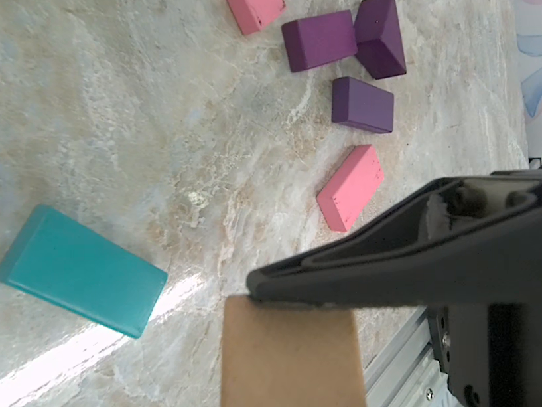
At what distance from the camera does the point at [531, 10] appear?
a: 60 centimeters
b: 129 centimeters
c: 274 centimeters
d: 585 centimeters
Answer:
a: 60 centimeters
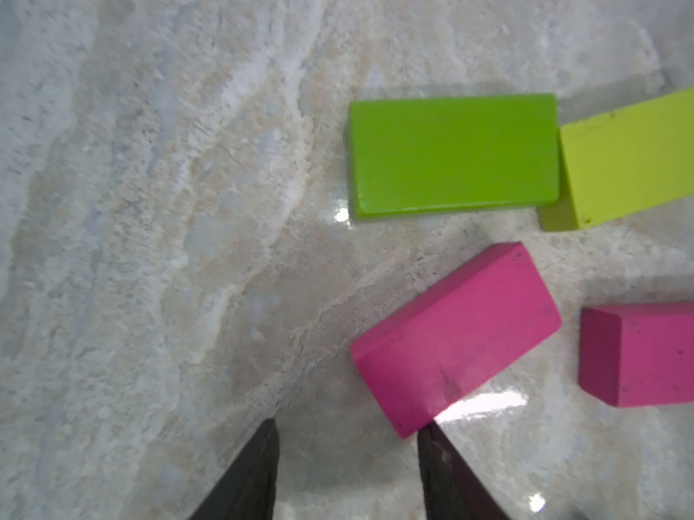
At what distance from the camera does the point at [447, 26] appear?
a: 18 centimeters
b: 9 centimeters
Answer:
b: 9 centimeters
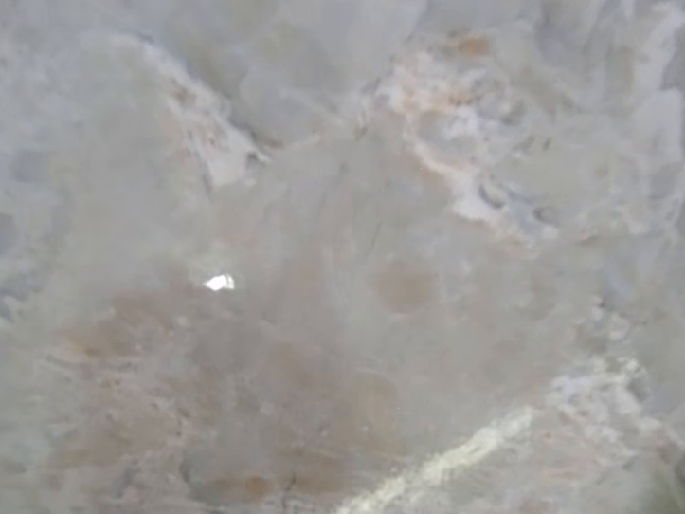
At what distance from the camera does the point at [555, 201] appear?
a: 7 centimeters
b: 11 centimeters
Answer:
b: 11 centimeters
